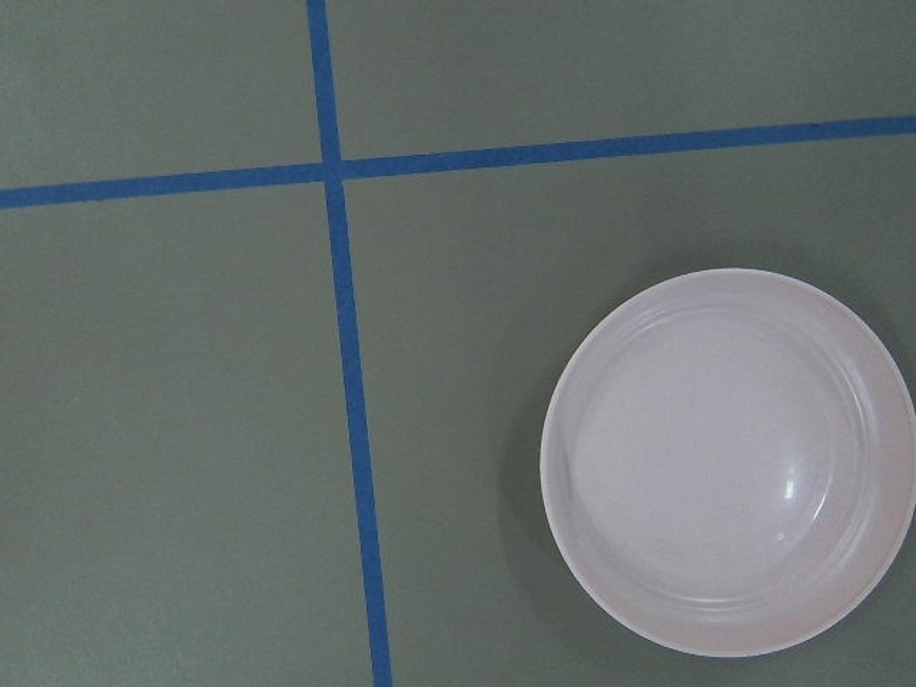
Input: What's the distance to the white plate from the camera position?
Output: 36.5 cm
